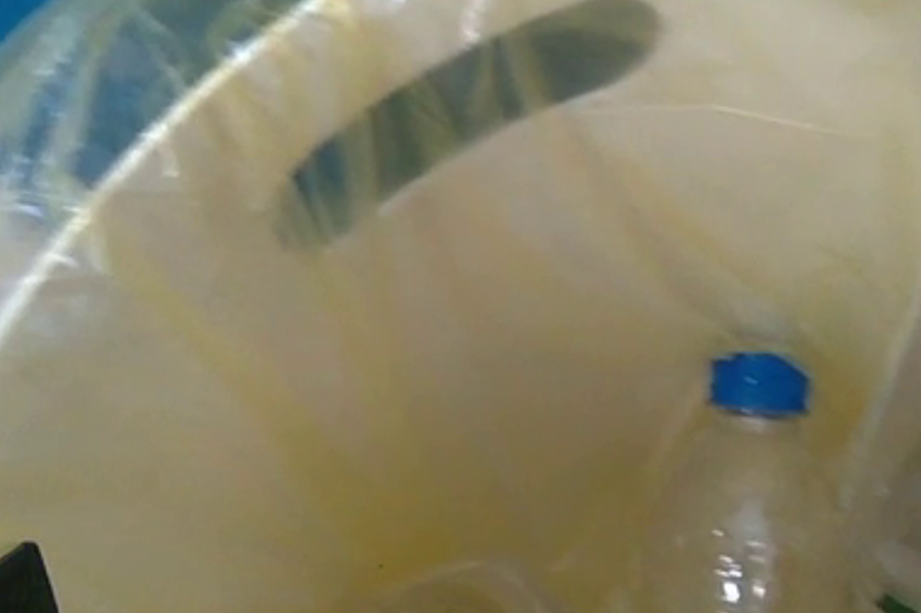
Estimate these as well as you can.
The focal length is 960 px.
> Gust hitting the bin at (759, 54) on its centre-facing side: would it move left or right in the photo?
Right
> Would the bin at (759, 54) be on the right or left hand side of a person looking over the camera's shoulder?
Right
